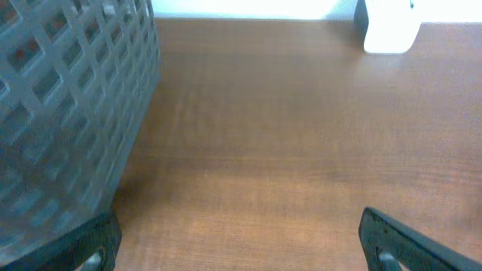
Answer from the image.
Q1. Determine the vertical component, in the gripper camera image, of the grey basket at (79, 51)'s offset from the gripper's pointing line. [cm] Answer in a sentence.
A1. The tool-frame vertical offset from the gripper line to the grey basket comes out to 4.7 cm up.

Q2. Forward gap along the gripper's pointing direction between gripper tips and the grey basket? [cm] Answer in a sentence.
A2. Only counting the approach direction, the grey basket is forward of the fingertip plane by 13.4 cm.

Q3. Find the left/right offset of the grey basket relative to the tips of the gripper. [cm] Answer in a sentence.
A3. The left/right gap between the gripper fingers and the grey basket measures 13.0 cm to the left.

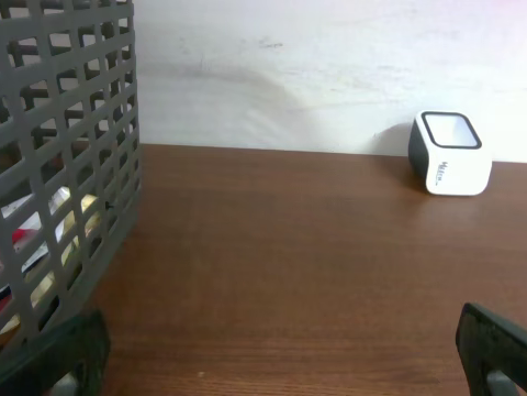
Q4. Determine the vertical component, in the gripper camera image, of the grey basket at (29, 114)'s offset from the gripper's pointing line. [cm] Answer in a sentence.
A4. The tool-frame vertical offset from the gripper line to the grey basket comes out to 2.9 cm up.

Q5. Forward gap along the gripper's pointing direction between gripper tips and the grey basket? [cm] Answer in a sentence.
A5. Only counting the approach direction, the grey basket is forward of the fingertip plane by 11.7 cm.

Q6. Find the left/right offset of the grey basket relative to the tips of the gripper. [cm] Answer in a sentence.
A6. The left/right gap between the gripper fingers and the grey basket measures 13.6 cm to the left.

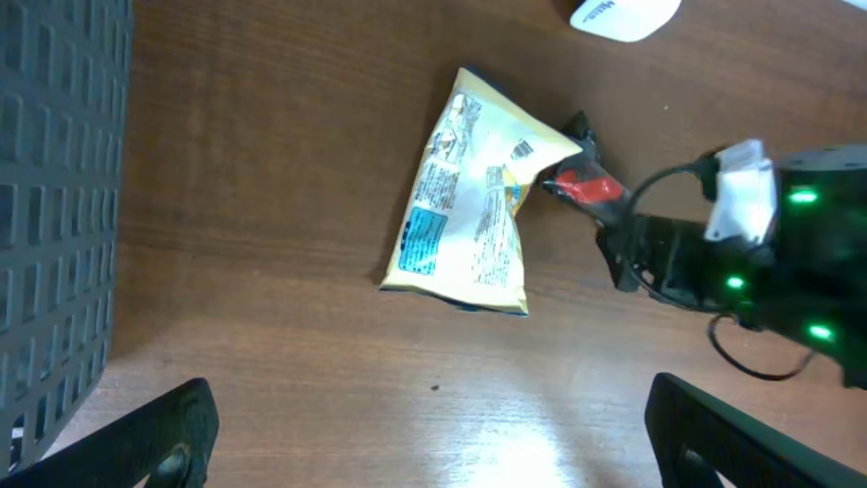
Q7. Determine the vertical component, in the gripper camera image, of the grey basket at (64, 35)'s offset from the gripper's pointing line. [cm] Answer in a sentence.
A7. The tool-frame vertical offset from the gripper line to the grey basket comes out to 7.0 cm up.

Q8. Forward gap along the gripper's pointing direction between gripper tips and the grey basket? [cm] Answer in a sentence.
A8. Only counting the approach direction, the grey basket is forward of the fingertip plane by 17.5 cm.

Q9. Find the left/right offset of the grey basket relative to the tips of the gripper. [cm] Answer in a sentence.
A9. The left/right gap between the gripper fingers and the grey basket measures 18.9 cm to the left.

